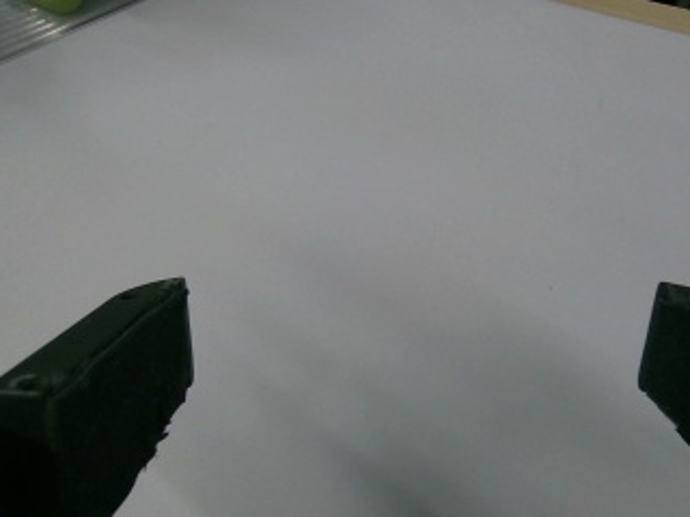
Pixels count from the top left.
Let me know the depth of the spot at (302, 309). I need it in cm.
around 17.8 cm
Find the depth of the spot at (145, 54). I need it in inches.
around 12.0 in
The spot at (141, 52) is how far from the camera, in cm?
around 30.7 cm
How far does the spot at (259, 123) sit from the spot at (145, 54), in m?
around 0.113 m
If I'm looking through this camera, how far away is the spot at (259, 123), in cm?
around 25.2 cm
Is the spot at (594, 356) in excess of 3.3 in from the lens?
yes
